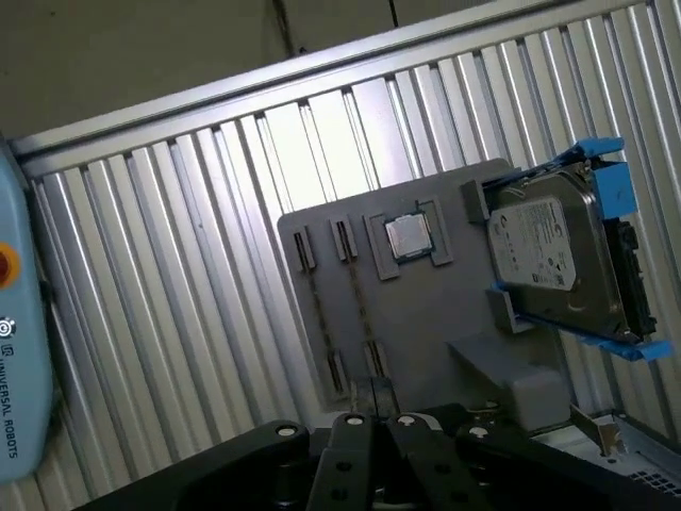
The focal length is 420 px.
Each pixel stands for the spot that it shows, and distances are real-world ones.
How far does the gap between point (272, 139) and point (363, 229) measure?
0.361ft

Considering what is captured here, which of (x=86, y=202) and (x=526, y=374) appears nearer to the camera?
(x=526, y=374)

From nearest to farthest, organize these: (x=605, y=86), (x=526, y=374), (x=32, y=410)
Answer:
(x=526, y=374) → (x=32, y=410) → (x=605, y=86)

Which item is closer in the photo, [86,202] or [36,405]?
[36,405]

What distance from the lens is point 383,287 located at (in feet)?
1.18

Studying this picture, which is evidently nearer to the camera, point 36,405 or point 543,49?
point 36,405

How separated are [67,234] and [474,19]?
39.9 cm

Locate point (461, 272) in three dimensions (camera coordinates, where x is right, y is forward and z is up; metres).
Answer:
(0.103, 0.362, -0.010)

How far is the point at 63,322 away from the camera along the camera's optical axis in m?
0.36

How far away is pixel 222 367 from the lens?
0.37 m

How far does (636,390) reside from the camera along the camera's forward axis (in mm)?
376

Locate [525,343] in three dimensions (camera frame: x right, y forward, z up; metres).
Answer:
(0.161, 0.366, -0.073)

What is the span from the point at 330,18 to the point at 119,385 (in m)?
0.39

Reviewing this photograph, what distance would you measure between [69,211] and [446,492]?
390mm

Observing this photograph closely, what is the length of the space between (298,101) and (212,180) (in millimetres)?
101

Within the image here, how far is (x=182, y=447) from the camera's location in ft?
1.21

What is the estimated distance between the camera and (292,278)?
360 mm

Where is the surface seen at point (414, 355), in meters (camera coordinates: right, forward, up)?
(0.063, 0.364, -0.082)

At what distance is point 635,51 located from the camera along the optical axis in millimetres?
366

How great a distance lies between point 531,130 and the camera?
1.199 feet

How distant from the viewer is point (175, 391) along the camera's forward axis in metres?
0.37

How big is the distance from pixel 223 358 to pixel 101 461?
0.14m

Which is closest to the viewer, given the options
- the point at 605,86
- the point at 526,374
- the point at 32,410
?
the point at 526,374
